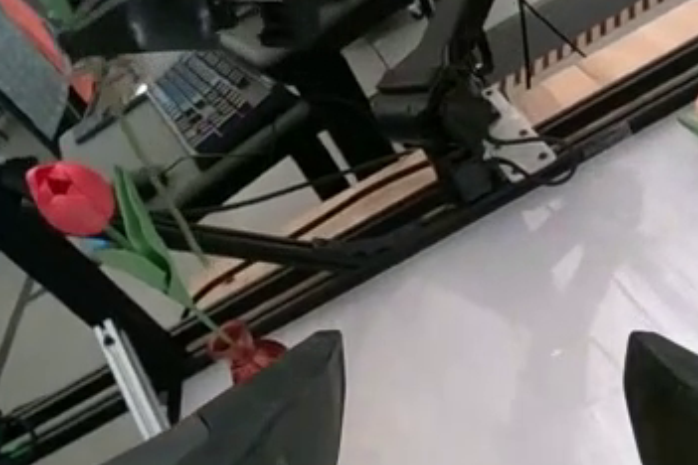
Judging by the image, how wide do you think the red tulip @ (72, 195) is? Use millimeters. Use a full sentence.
The width across the red tulip @ (72, 195) works out to 37 millimeters.
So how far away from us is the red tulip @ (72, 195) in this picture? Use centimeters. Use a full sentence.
From the lens, the red tulip @ (72, 195) is about 31.3 centimeters away.
